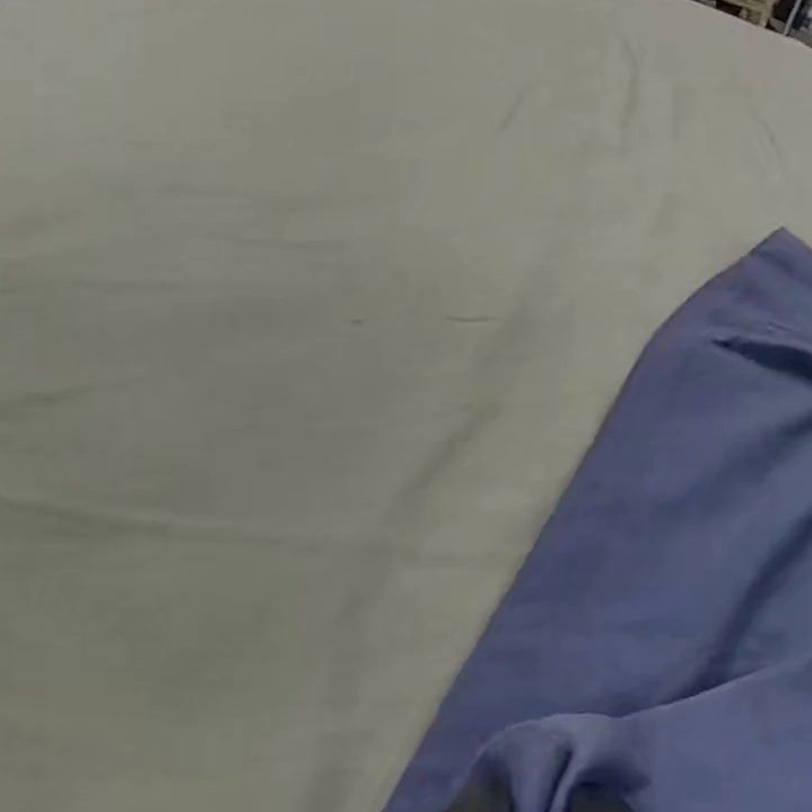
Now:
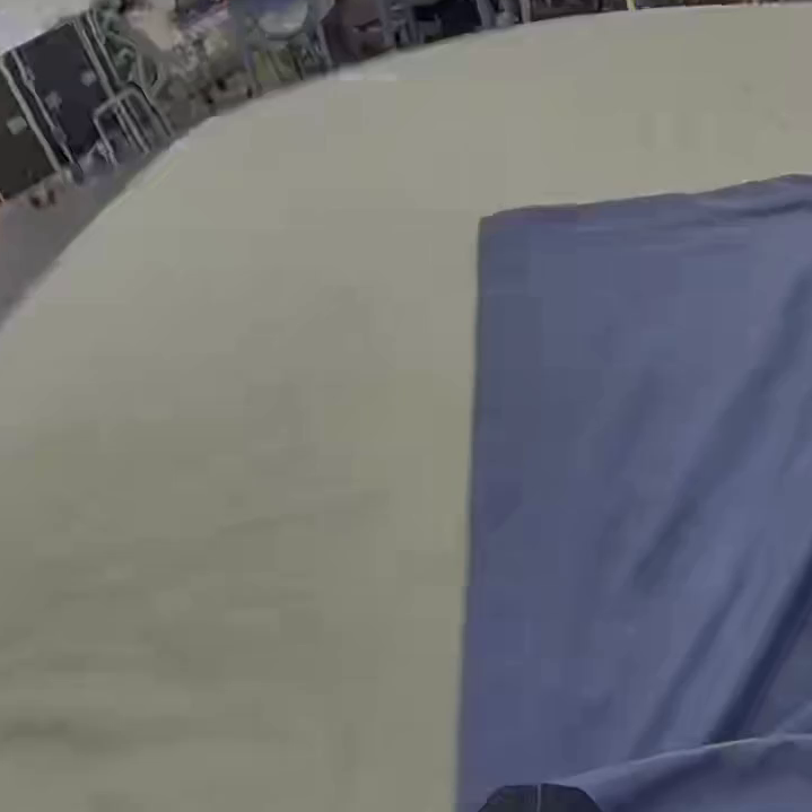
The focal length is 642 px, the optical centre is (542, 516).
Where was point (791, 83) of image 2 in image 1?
[795, 121]
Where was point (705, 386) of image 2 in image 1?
[619, 478]
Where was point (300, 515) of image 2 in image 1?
out of view
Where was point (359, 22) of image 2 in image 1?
out of view
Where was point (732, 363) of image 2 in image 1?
[663, 453]
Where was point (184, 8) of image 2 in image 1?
out of view
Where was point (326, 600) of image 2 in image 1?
out of view
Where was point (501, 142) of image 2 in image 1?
[452, 54]
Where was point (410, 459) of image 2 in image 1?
[161, 453]
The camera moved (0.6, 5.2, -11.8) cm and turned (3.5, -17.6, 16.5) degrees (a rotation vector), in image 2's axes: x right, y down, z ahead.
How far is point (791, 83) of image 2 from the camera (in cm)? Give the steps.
Match in image 1: (795, 121)
Lens distortion: too large to triangulate
Depth by eye ≈ 62.1 cm
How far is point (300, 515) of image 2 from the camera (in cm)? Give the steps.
Match in image 1: out of view, so can't triangulate
Depth by eye ≈ 34.1 cm
